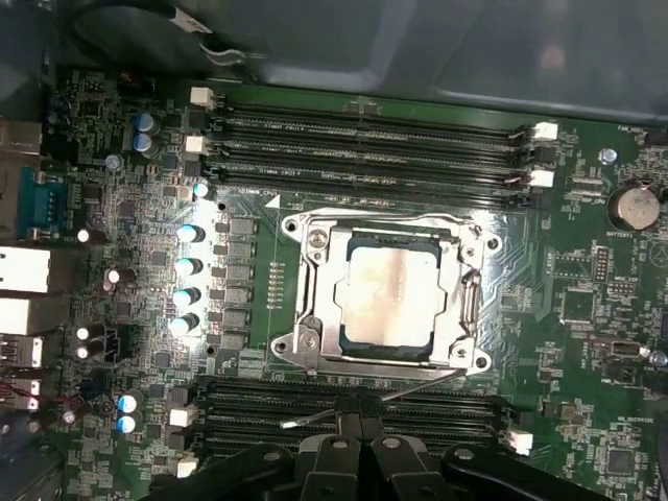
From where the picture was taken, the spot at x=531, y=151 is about 18.3 centimetres away.
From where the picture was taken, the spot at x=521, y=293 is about 19.8 centimetres away.
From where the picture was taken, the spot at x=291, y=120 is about 18.8 centimetres away.
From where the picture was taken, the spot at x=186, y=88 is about 19.0 centimetres away.
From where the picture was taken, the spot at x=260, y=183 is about 19.2 centimetres away.
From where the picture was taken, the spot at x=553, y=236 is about 19.8 centimetres away.
